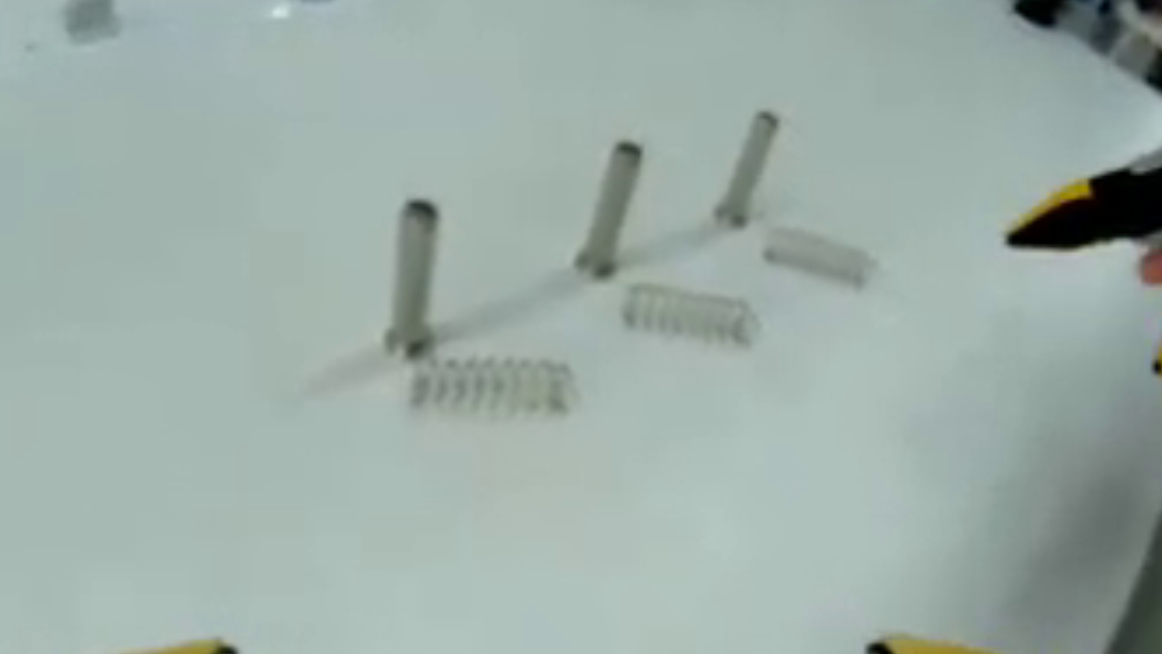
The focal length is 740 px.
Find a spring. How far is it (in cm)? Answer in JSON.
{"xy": [663, 309], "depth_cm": 29.6}
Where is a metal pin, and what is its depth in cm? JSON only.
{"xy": [624, 159], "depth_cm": 27.0}
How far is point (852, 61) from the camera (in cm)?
60.2
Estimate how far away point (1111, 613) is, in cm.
21.2
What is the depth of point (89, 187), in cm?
29.0
